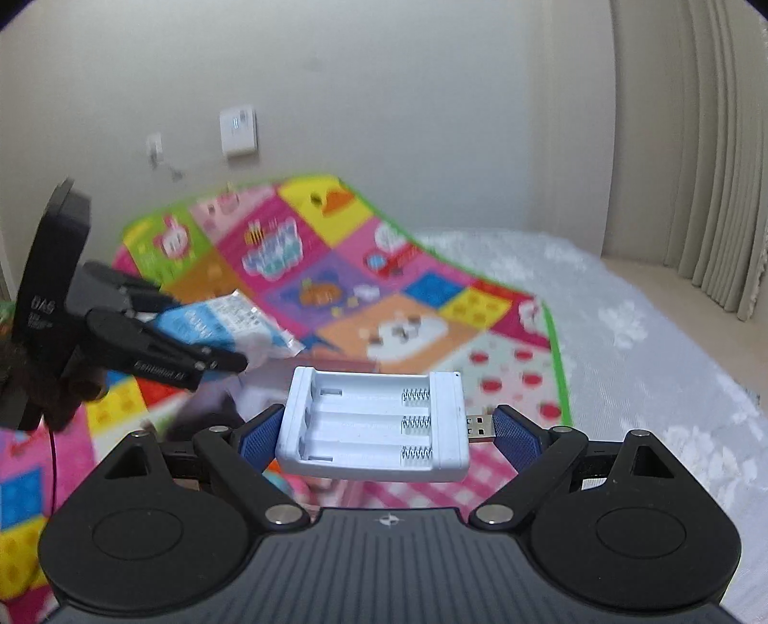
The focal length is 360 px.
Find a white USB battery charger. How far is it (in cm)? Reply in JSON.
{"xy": [378, 426], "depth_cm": 12.4}
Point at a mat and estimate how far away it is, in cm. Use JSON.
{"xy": [384, 298], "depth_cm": 67.0}
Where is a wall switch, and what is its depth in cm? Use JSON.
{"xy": [238, 131], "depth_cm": 106.3}
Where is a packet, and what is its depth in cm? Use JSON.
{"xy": [230, 321], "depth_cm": 27.7}
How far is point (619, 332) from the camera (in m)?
0.555
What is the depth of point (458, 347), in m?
0.526
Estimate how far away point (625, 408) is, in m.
0.391
